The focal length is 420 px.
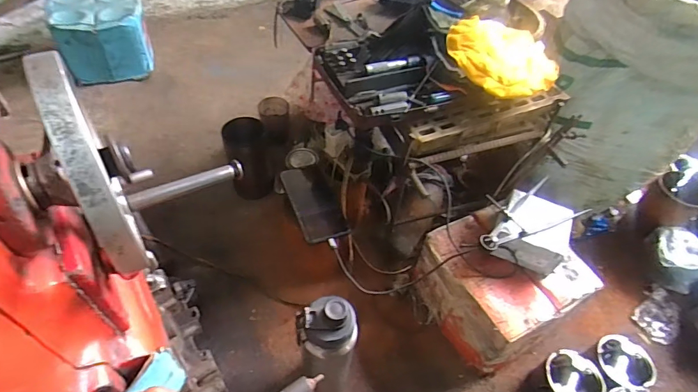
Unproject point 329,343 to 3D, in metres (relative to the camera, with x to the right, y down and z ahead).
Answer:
(-0.026, 0.191, 0.541)

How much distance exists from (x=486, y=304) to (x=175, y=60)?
3.709 feet

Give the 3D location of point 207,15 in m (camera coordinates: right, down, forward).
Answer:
(-0.505, -0.644, 1.485)

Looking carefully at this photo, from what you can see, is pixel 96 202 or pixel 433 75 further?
pixel 433 75

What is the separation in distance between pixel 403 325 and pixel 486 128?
0.401 metres

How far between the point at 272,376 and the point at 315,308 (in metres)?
0.266

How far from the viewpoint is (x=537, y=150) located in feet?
2.417

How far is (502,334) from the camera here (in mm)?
632

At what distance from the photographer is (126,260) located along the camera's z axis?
0.260m

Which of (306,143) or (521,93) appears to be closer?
(521,93)

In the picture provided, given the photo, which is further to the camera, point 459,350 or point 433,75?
point 459,350

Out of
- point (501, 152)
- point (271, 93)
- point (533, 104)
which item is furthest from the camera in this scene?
point (271, 93)

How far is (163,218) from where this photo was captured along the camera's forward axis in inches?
35.44

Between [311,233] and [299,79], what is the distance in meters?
0.474

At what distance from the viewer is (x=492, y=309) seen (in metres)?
0.652

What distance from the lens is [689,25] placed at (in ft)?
2.390

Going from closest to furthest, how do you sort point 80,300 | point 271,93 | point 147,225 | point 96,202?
point 96,202
point 80,300
point 147,225
point 271,93

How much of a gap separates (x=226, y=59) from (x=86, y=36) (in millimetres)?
372

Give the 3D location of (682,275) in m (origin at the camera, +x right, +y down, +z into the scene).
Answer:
(0.672, 0.160, 0.853)

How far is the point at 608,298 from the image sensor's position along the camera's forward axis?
87.1 centimetres

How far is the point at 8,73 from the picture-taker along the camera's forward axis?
1168 millimetres

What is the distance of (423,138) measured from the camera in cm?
63.6

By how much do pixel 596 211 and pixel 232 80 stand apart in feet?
3.396
